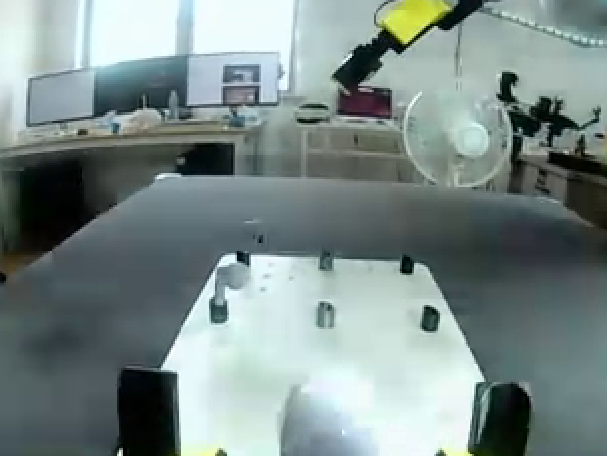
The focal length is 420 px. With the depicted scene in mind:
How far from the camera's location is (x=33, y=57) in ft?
8.10

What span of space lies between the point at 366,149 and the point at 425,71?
0.81 m

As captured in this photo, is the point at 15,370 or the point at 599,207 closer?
the point at 15,370

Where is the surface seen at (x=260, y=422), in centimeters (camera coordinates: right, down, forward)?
(-1.8, 7.7, 15.5)

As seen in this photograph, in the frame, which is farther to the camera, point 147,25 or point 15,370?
point 147,25

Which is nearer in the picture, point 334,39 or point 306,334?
point 306,334

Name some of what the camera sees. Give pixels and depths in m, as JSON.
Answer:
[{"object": "flat white base plate", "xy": [370, 334], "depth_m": 0.222}, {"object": "rounded white earbud case", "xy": [330, 442], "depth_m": 0.081}]

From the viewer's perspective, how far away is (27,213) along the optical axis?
261.8 centimetres

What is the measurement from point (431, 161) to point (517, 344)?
1010mm

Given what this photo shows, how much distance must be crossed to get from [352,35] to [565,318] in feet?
8.80

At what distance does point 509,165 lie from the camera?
69.81 inches

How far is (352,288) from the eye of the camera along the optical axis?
27.8 centimetres

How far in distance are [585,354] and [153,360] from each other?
25.5cm

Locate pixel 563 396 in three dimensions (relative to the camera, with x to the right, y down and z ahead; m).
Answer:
(0.134, 0.082, 0.174)

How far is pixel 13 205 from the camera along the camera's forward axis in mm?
2457

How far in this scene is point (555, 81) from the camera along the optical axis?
2473 millimetres

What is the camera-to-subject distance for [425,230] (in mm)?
436

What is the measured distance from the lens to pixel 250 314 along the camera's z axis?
241mm
